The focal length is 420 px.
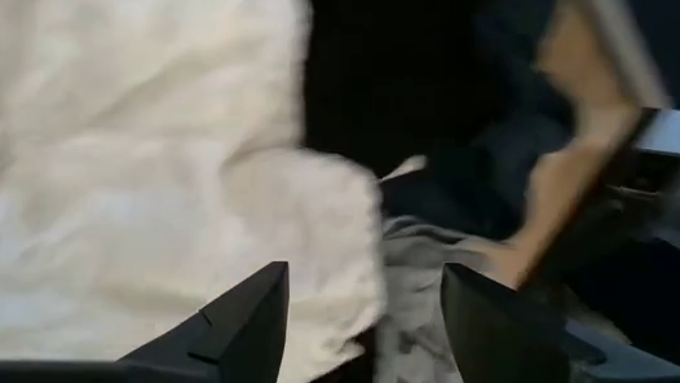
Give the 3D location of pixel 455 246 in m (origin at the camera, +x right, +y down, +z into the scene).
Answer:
(0.079, 0.038, 0.292)

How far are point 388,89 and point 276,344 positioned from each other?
0.204 meters

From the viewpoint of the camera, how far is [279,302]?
91 millimetres

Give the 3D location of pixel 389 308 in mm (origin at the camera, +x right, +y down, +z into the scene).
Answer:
(33, 78, 279)

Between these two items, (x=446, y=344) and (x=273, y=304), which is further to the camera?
(x=446, y=344)

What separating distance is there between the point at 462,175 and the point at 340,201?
91 mm

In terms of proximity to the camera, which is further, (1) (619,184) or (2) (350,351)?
(1) (619,184)

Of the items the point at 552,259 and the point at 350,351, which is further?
the point at 552,259

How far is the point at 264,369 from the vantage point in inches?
3.09

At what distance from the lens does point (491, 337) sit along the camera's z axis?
0.251 ft

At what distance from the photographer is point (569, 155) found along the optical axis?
36.7 cm

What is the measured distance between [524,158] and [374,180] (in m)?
0.097

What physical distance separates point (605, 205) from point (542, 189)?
0.071 m

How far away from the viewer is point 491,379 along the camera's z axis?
7.7 centimetres

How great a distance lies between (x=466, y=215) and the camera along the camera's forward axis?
286 millimetres

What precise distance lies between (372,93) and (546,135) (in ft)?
0.376

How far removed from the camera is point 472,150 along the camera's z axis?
0.269m

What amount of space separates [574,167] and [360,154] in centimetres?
22.0

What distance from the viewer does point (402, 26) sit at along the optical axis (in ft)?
0.856

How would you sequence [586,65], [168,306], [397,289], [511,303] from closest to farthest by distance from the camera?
[511,303], [168,306], [397,289], [586,65]

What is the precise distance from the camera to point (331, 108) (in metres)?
0.250

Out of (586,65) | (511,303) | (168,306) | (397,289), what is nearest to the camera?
(511,303)

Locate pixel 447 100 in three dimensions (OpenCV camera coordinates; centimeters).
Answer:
(7.0, -5.9, 28.1)
